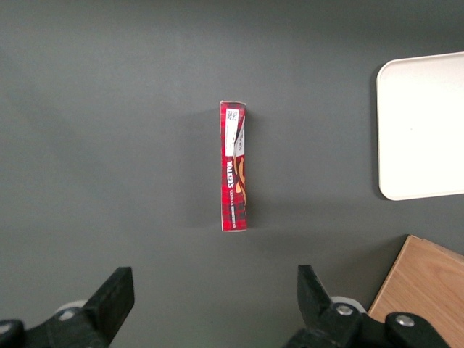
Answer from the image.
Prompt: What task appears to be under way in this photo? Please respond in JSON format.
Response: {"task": "The gripper appears to be positioned above a surface, possibly to pick up an item.", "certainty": "The exact task cannot be confirmed from a single photo."}

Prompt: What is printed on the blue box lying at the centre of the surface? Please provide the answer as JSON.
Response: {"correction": "The box at the centre is mainly red, not blue.", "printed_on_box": "a white panel, lettering and a picture of what appears to be food"}

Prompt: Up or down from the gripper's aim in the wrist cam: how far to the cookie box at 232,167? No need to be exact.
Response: 22 millimeters up

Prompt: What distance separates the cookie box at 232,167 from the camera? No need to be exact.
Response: 446 millimeters

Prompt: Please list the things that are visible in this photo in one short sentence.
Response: The photo shows a narrow red box, a white tray-like object with rounded corners, part of a wooden object and black gripper parts on or above a grey surface.

